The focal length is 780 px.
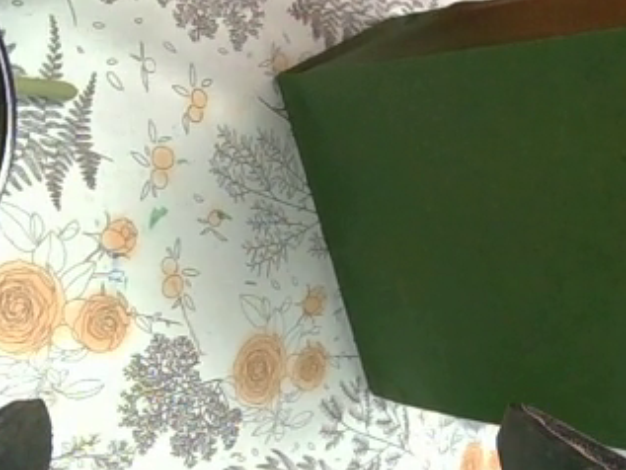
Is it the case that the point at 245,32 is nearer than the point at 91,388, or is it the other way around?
the point at 91,388

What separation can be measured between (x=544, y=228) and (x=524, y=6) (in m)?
0.099

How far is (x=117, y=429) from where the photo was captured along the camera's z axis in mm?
352

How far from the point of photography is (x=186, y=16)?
0.376 meters

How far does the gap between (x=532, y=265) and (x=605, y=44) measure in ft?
0.346

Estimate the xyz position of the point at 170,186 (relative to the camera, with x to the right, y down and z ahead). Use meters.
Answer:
(-0.068, -0.022, 0.372)

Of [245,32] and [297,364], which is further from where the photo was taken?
[297,364]

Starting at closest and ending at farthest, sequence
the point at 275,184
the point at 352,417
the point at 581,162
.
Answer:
the point at 581,162
the point at 275,184
the point at 352,417

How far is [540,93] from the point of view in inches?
12.73

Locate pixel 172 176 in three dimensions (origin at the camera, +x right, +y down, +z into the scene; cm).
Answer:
(-6.7, -2.7, 37.3)

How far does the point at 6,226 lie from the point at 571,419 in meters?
0.285

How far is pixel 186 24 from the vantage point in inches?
14.80

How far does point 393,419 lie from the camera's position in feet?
1.698

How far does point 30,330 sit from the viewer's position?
31.9cm

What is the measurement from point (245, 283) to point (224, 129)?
0.080 meters

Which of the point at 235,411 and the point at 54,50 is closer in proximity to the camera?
the point at 54,50

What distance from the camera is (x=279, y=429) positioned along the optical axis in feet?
1.423

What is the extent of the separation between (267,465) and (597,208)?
0.737ft

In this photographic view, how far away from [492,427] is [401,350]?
0.210 metres

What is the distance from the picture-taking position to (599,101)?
308 millimetres

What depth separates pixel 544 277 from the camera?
361mm

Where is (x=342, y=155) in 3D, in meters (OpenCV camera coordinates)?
(0.015, -0.040, 0.413)

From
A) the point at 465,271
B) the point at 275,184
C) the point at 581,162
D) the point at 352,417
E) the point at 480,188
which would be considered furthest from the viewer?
the point at 352,417
